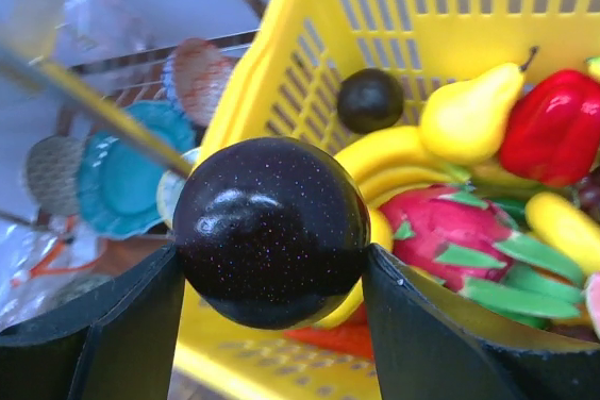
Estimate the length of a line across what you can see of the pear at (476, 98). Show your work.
Actual span ≈ 5.5 cm
Edge pixels: (445, 86), (509, 111)
Span in pixels = √((509 - 445)² + (111 - 86)²) = 69 px
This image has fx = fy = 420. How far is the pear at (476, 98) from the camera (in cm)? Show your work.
Distance from the camera = focal length · actual span / span in pixels = 420 · 5.5 / 69 = 33.5 cm
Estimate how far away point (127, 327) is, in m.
0.089
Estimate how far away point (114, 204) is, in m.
0.591
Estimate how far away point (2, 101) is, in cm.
25.1
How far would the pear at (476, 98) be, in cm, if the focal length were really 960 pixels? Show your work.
Distance from the camera = focal length · actual span / span in pixels = 960 · 5.5 / 69 = 76.5 cm
